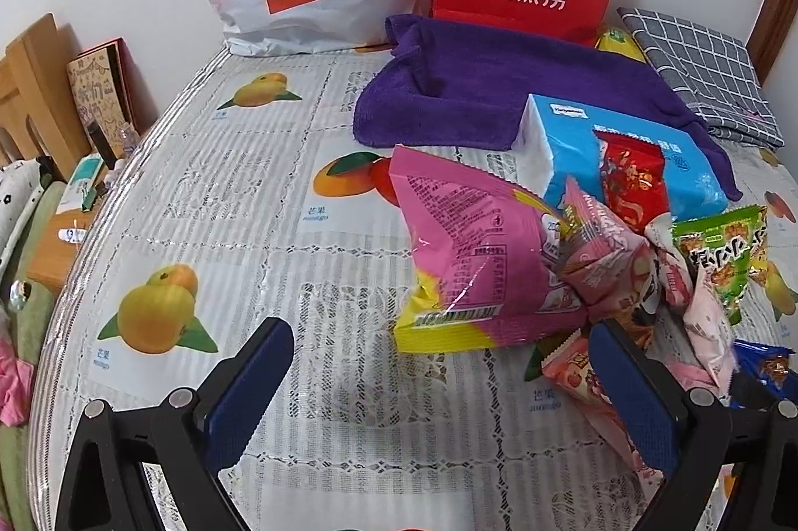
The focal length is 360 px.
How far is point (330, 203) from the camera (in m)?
0.227
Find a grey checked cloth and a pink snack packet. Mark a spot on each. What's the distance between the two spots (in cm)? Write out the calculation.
Grey checked cloth: pixel (705, 65), depth ≈ 44.3 cm
Pink snack packet: pixel (485, 238), depth ≈ 15.4 cm
Difference in the image plane ≈ 50.7 cm
Depth difference = 44.3 − 15.4 = 28.9 cm
Distance = √(difference in the image plane² + depth difference²) = √(50.7² + 28.9²) = 58.4 cm
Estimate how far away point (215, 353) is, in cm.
15.0
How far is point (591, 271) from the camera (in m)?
0.160
